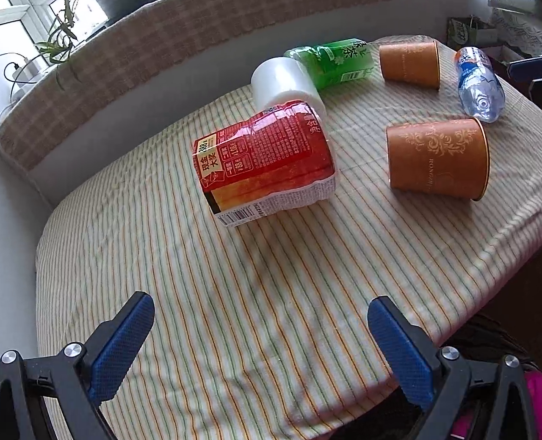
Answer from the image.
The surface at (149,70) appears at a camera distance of 0.370 m.
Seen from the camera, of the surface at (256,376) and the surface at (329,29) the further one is the surface at (329,29).
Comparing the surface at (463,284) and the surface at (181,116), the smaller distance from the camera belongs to the surface at (463,284).
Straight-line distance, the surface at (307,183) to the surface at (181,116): 0.387 m.
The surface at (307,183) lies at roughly 0.177 m from the camera.
